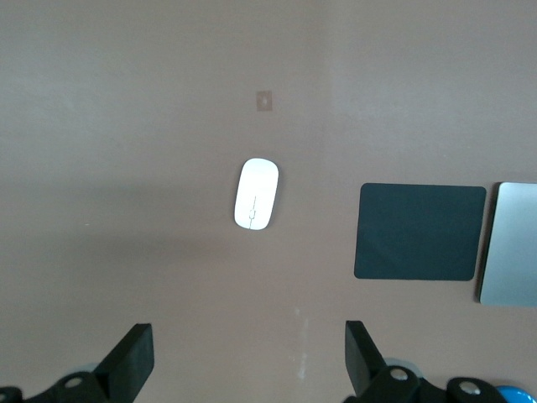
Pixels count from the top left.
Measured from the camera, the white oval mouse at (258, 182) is 51.3cm away.
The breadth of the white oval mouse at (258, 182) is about 6.0cm.
